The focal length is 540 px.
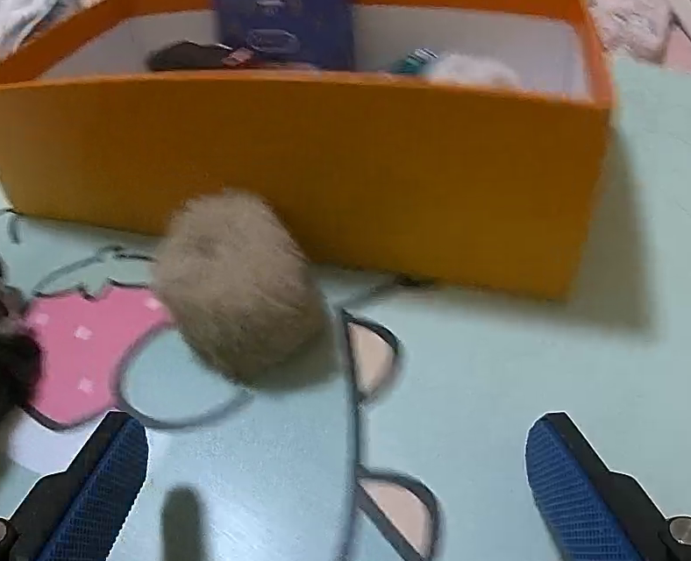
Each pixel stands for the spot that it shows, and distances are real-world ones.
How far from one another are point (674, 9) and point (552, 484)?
84.6cm

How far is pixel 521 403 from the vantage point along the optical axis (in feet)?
0.443

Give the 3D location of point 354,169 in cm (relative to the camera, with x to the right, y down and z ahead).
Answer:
(0.2, -2.9, 14.2)

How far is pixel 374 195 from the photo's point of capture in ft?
0.481

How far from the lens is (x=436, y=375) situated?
0.144 meters

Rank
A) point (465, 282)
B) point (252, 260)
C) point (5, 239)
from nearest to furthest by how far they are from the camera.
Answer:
point (252, 260) < point (465, 282) < point (5, 239)

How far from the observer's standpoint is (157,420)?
5.52 inches

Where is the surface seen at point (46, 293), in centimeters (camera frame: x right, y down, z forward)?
(-11.1, 0.5, 18.1)

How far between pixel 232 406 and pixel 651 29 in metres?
0.728

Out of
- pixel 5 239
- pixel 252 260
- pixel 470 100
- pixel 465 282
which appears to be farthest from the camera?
pixel 5 239

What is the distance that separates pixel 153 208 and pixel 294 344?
79mm

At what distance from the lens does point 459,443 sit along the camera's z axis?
12.9cm

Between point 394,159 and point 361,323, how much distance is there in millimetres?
50

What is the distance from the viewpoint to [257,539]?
0.377ft

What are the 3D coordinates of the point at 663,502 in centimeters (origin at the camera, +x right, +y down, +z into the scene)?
(7.9, 5.5, 10.9)

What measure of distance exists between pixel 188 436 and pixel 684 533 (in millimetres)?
118

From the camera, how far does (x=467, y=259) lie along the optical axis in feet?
0.504

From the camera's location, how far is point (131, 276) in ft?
0.599

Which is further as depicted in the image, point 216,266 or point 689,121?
point 689,121

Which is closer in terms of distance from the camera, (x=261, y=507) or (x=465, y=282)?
(x=261, y=507)

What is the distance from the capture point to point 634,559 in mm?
64

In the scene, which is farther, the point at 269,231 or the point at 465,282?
the point at 465,282
